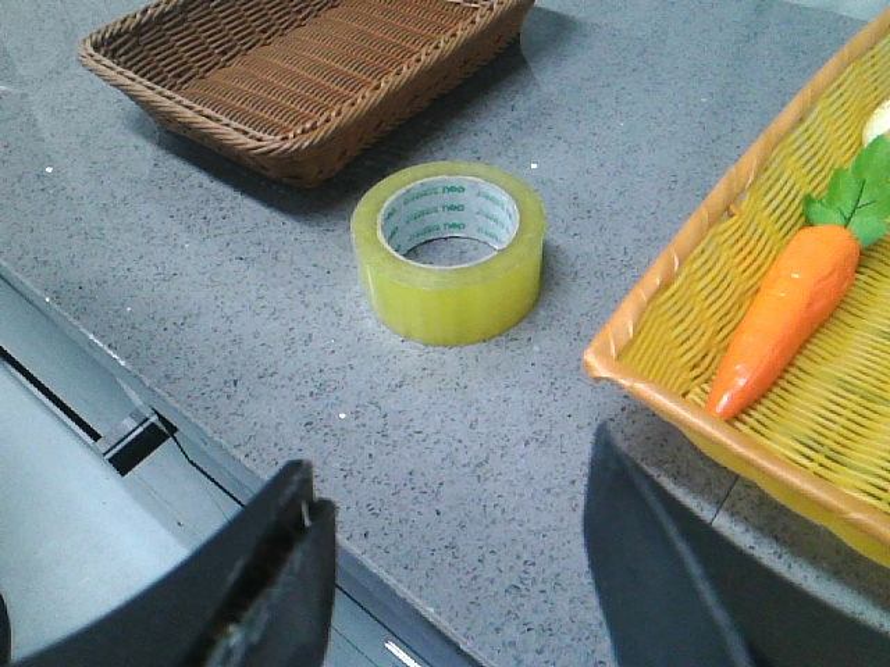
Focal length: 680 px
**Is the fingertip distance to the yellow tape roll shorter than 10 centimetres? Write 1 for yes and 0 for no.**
0

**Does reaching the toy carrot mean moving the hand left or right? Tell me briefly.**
Right, judging by the image.

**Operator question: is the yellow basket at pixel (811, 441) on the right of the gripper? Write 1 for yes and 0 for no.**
1

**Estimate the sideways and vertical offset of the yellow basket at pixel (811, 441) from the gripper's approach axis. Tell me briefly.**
You'd move 17.2 centimetres right and 10.0 centimetres down.

